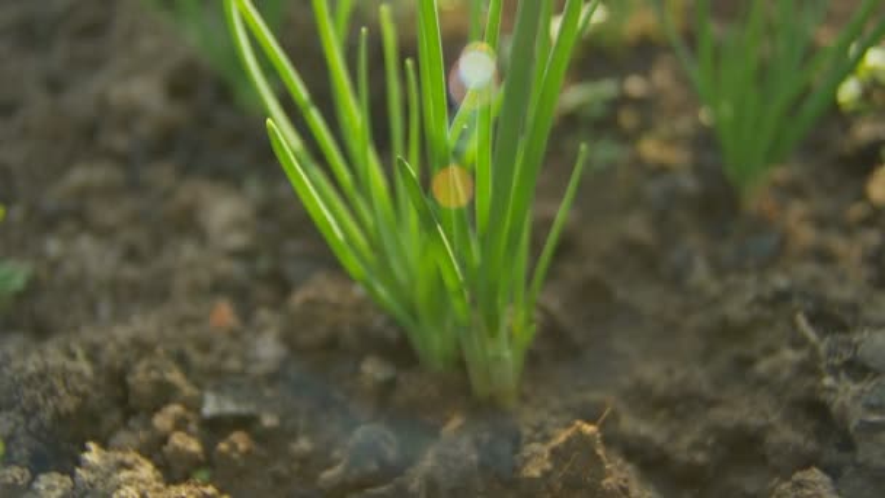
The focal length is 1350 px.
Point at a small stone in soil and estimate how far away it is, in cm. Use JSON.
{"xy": [364, 460], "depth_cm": 46.6}
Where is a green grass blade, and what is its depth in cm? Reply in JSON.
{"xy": [556, 229], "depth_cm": 46.5}
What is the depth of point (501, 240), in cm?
43.9
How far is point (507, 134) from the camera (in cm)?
41.0
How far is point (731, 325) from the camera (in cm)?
51.8
